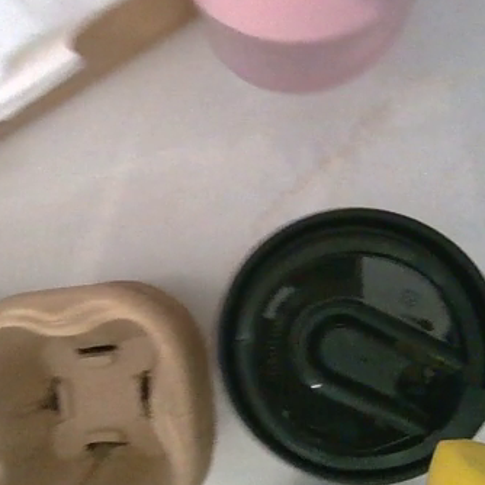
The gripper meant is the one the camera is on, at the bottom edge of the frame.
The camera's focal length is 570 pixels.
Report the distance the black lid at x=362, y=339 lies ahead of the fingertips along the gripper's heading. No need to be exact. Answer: About 7 centimeters.
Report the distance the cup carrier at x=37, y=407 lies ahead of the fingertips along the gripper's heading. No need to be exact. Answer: About 14 centimeters.
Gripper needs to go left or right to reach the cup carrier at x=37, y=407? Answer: I'm going with left.
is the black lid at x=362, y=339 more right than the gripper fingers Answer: yes
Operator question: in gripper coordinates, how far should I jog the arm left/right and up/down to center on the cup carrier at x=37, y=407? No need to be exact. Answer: It's 6 centimeters left and 11 centimeters down.
